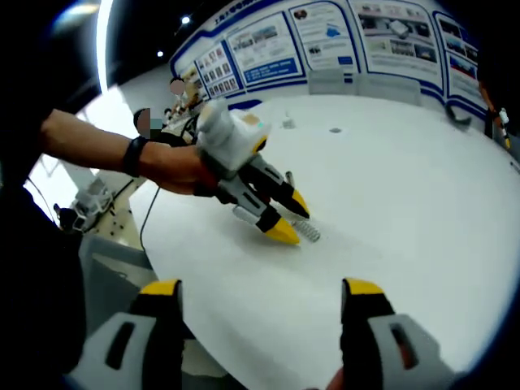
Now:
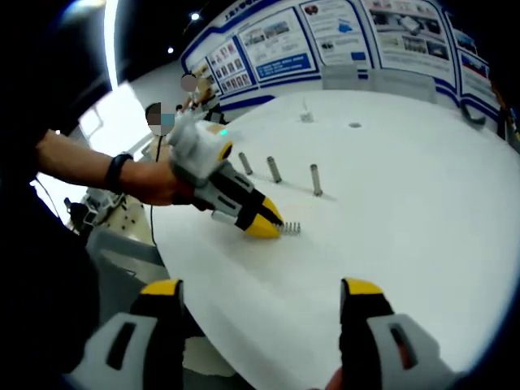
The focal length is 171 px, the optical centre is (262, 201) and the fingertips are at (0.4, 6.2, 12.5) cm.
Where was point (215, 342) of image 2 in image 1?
[207, 344]
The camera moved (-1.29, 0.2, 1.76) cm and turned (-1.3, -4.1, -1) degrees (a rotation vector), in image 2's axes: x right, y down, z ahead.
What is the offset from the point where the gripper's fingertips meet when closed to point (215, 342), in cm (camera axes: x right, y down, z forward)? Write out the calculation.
Match in image 1: (207, 344)
Lens distortion: too large to triangulate
Estimated depth ≈ 15.7 cm
Right of the camera ≈ -6.0 cm
Down from the camera ≈ 18.1 cm
From the fingertips = (right, down, depth) - fingertips = (-6.0, 18.1, 15.7) - (0.4, 6.2, 12.5) = (-6.4, 11.9, 3.2) cm
Between the fingers? no
